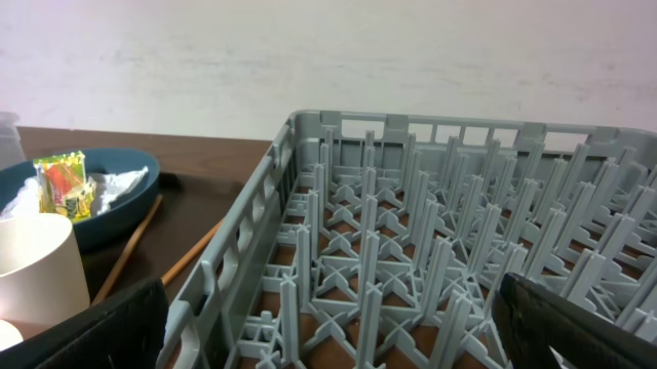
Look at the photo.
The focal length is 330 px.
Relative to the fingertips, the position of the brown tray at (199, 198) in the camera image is higher.
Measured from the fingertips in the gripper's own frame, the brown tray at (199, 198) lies 17.3 centimeters left, 13.5 centimeters down and 32.9 centimeters forward.
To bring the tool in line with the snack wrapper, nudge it left.
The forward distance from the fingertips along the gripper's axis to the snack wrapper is 28.7 centimeters.
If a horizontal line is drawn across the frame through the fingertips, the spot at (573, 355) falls below it.
